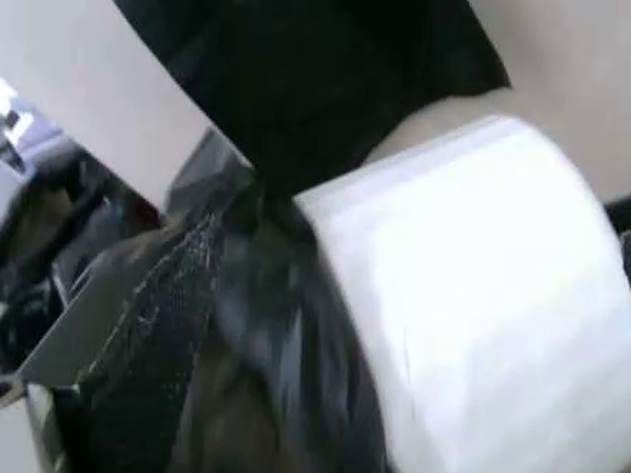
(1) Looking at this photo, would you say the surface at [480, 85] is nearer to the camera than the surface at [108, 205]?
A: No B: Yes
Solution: B
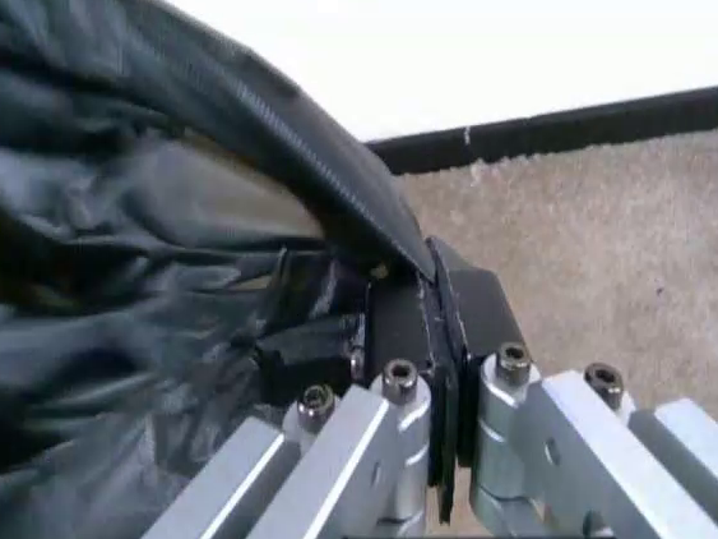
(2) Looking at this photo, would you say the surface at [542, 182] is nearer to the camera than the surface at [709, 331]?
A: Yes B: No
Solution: B
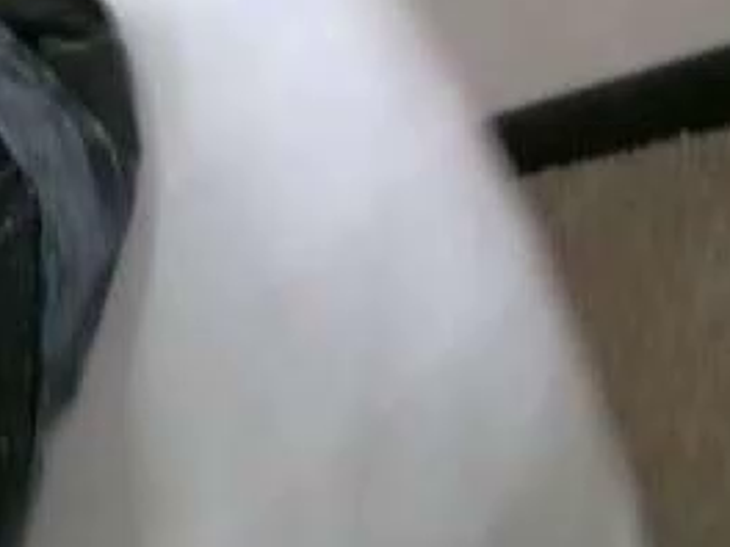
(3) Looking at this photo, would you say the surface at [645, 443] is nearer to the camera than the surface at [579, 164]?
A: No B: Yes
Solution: B
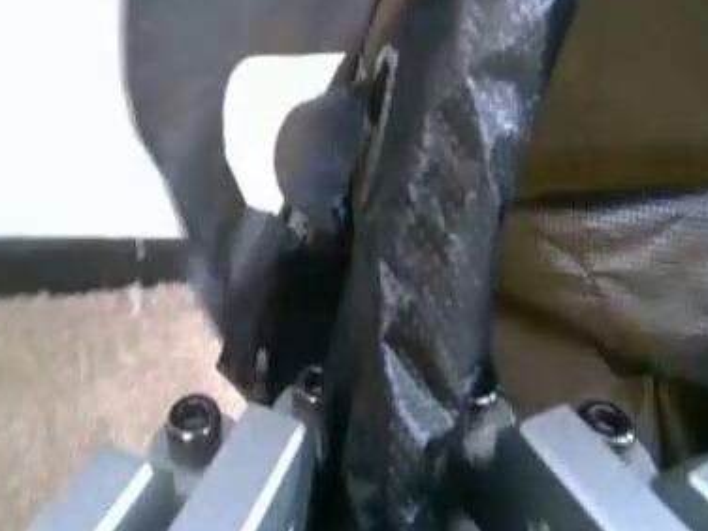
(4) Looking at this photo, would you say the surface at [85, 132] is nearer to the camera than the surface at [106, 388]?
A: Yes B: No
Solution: A
